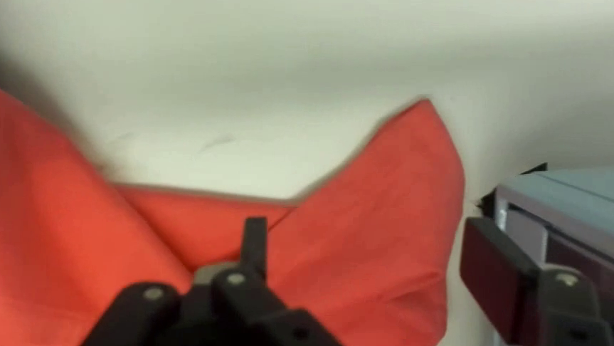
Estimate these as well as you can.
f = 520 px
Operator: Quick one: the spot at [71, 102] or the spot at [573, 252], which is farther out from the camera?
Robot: the spot at [71, 102]
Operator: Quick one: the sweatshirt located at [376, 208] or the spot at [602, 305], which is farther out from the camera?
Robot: the sweatshirt located at [376, 208]
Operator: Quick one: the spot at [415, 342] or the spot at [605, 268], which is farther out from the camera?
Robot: the spot at [415, 342]
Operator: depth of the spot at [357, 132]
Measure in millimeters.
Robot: ~278 millimeters
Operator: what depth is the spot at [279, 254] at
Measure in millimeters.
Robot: ~263 millimeters
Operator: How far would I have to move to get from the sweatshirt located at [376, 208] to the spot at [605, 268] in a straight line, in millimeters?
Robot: ~111 millimeters
